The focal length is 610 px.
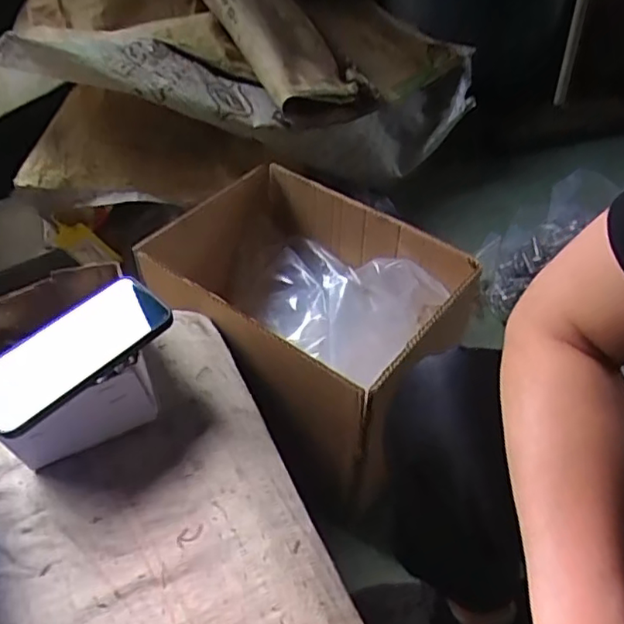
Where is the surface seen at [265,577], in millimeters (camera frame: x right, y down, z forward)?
(-36, 204, 465)

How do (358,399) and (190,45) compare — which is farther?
(190,45)

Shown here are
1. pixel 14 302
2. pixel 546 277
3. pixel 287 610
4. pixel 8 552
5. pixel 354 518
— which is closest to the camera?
pixel 546 277

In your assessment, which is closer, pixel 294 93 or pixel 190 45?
pixel 294 93

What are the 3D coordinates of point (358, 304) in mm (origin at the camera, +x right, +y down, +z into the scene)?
(59, -9, 770)

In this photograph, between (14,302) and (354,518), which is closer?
(14,302)

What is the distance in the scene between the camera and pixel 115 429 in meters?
0.551

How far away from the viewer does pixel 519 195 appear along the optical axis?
1222mm

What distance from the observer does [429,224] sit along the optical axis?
3.798 feet

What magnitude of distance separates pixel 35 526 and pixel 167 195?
589mm

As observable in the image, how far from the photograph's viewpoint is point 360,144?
1.043 m

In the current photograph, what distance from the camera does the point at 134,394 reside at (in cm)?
53.0

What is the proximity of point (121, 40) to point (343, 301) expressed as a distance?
0.520 metres

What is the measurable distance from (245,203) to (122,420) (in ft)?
1.212

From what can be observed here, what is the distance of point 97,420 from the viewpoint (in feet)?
1.747

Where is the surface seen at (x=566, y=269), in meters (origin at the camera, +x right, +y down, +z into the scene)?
(0.154, -0.026, 0.367)

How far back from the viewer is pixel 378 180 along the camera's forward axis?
1.088m

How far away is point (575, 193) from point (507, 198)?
29.9 cm

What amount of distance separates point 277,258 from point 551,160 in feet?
2.220

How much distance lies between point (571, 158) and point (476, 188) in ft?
0.732

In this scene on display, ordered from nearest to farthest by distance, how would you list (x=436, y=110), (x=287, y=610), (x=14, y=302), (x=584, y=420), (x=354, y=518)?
(x=584, y=420) < (x=287, y=610) < (x=14, y=302) < (x=354, y=518) < (x=436, y=110)

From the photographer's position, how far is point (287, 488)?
0.533 metres

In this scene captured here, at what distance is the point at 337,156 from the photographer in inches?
39.53
